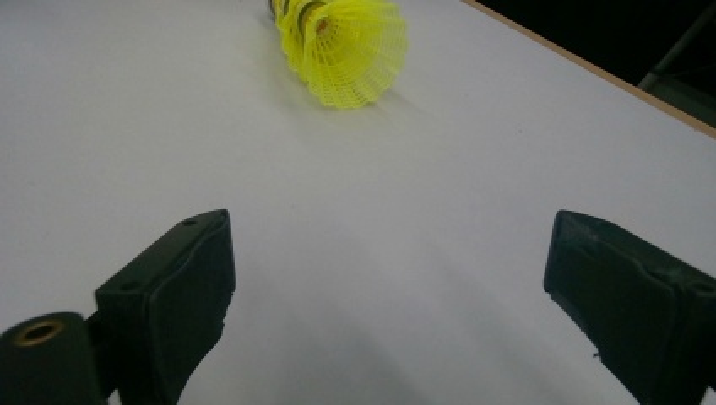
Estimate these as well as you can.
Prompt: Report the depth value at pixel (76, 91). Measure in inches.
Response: Close to 7.3 in.

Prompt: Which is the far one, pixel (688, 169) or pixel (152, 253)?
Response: pixel (688, 169)

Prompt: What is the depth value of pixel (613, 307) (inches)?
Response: Close to 2.9 in.

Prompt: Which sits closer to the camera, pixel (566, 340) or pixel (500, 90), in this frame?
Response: pixel (566, 340)

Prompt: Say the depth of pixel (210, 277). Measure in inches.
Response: Roughly 3.1 in.

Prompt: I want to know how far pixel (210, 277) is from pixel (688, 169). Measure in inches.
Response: It comes to 13.3 in.

